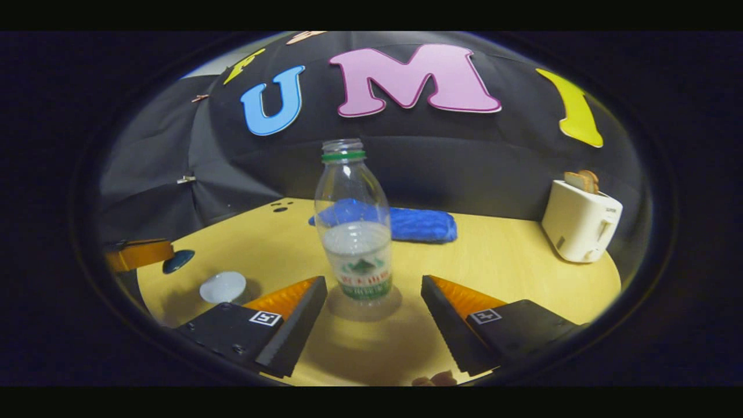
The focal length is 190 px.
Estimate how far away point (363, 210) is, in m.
0.15
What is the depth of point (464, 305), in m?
0.09
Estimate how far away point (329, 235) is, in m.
0.16
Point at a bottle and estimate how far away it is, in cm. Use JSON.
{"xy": [352, 206], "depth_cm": 15.1}
